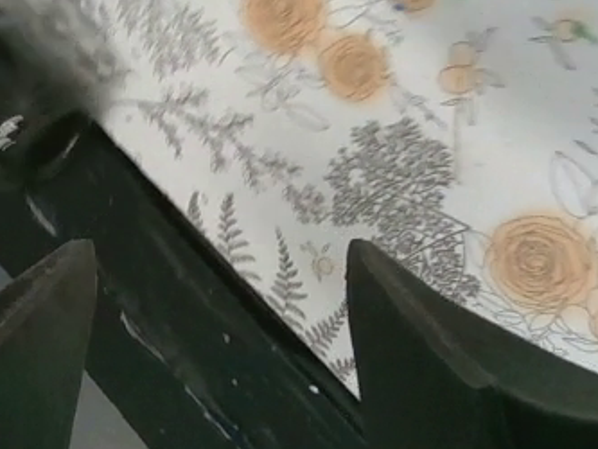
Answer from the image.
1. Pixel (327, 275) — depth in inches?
12.9 in
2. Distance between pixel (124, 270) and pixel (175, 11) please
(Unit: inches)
5.7 in
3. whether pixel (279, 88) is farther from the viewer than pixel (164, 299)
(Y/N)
N
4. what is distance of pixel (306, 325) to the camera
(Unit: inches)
13.4 in
